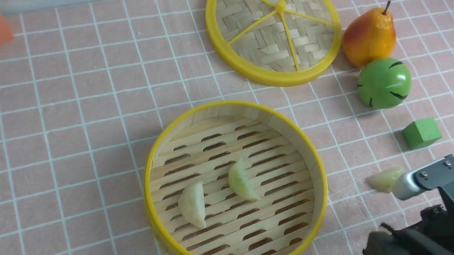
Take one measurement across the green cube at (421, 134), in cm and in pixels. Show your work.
True span ≈ 4.3 cm
Opposite edges: (415, 120), (427, 145)
Span in the image = sqrt((427 - 415)^2 + (145 - 120)^2) = 28 px
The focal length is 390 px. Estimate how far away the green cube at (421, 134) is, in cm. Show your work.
Distance from the camera = focal length * true span / span in the image = 390 * 4.3 / 28 = 59.9 cm
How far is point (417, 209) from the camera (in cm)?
58.8
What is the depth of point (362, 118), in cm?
63.0
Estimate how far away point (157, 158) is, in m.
0.493
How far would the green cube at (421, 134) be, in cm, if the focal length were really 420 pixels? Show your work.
Distance from the camera = focal length * true span / span in the image = 420 * 4.3 / 28 = 64.5 cm
